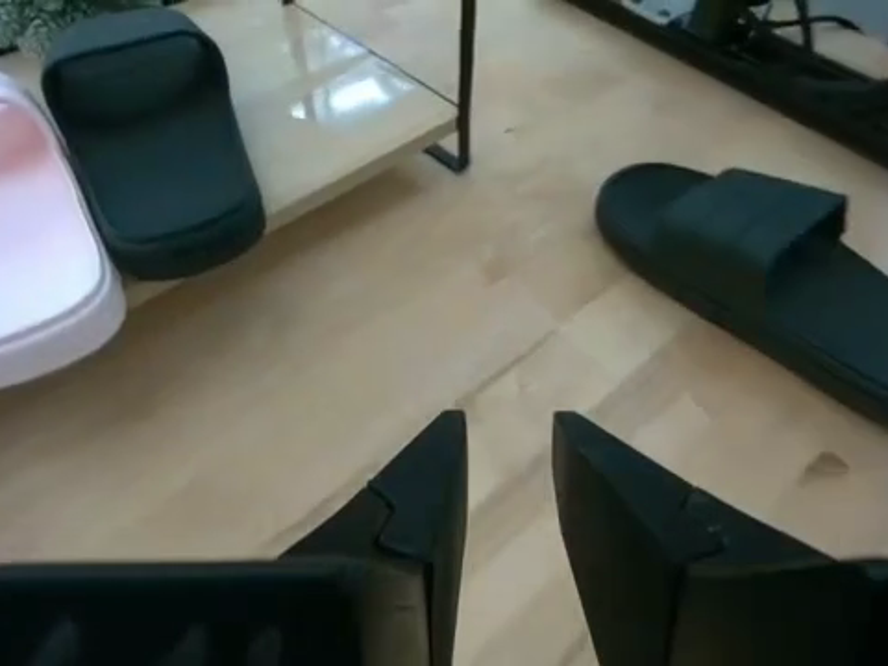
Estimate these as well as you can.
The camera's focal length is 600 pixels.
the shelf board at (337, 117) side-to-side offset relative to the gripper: Left: 8.9 centimetres
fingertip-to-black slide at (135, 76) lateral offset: Left: 18.3 centimetres
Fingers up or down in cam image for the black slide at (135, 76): Up
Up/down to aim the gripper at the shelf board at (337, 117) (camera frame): Up
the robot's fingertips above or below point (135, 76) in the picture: Below
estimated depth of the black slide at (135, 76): 31.4 centimetres
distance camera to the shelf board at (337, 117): 38.1 centimetres
